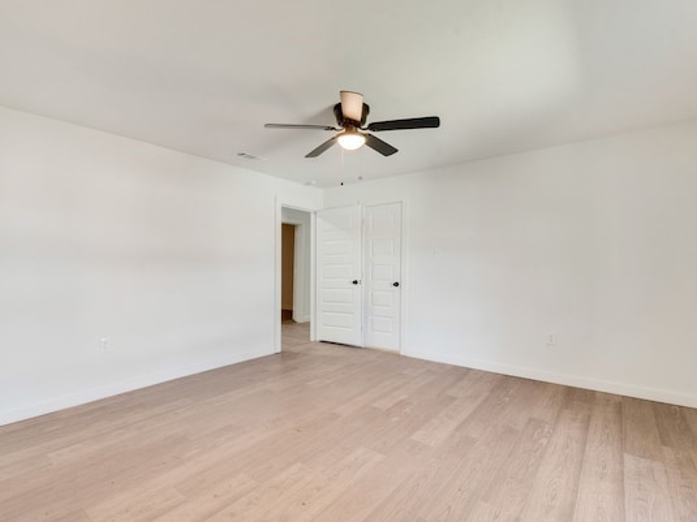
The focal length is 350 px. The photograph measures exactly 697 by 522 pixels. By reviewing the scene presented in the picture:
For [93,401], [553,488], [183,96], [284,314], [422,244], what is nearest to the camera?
[553,488]

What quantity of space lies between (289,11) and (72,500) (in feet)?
9.24

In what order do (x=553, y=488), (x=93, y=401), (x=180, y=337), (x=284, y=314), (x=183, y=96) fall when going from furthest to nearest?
(x=284, y=314) → (x=180, y=337) → (x=93, y=401) → (x=183, y=96) → (x=553, y=488)

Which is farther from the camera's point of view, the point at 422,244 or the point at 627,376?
the point at 422,244

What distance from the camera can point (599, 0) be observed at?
1736 millimetres

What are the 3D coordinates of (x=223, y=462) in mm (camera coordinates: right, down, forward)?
(-796, 1283, 2172)

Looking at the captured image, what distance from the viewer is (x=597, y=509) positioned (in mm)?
1791

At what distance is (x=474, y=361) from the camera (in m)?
4.23

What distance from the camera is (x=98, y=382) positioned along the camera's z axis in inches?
127

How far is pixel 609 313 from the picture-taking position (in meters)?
3.43

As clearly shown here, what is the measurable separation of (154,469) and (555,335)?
3796 millimetres

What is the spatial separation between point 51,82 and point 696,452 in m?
5.08

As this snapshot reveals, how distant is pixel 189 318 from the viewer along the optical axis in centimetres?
398

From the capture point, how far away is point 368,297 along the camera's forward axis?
5.21 meters

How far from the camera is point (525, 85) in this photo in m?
2.50

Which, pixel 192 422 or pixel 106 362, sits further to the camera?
pixel 106 362

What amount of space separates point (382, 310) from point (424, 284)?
782 millimetres

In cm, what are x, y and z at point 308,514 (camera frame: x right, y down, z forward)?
(-20, 128, 172)

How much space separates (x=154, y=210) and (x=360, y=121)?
8.03 ft

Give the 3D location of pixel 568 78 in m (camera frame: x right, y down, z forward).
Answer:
(1.50, -1.24, 2.42)

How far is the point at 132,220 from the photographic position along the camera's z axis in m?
3.50

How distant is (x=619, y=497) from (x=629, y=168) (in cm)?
290

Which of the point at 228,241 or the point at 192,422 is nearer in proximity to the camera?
the point at 192,422
